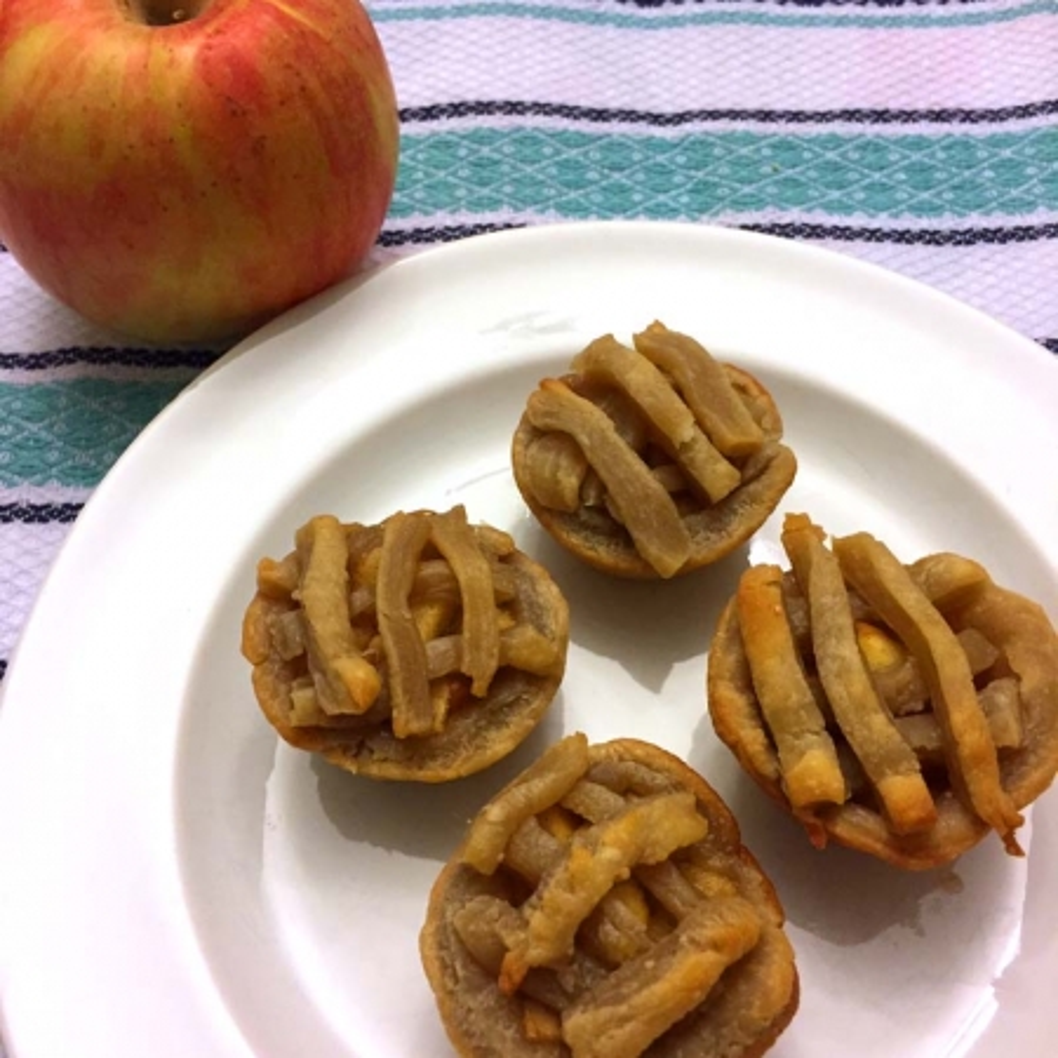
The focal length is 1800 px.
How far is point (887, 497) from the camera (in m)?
0.375
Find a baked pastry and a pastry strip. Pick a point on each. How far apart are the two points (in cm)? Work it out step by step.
Baked pastry: at (405, 645), depth ≈ 31.4 cm
Pastry strip: at (854, 682), depth ≈ 30.4 cm
Difference in the image plane ≈ 7.7 cm
Depth difference = 31.4 - 30.4 = 1.0 cm
Distance = √(difference in the image plane² + depth difference²) = √(7.7² + 1.0²) = 7.8 cm
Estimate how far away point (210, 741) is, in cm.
33.7
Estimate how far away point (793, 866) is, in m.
0.331
